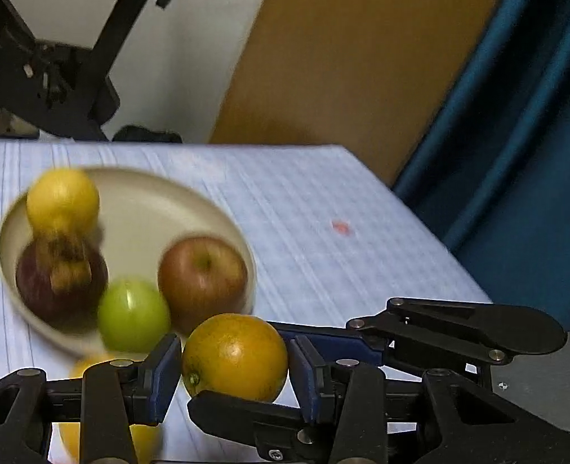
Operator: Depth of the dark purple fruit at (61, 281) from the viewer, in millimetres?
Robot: Around 205 mm.
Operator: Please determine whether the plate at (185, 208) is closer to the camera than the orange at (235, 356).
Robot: No.
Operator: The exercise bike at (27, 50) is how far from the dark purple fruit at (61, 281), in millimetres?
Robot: Around 651 mm.
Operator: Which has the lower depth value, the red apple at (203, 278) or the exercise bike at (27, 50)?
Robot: The red apple.
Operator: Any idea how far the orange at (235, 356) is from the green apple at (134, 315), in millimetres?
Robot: Around 111 mm.
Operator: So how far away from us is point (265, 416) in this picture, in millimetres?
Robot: Around 112 mm.
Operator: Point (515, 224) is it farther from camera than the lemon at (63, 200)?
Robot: Yes.
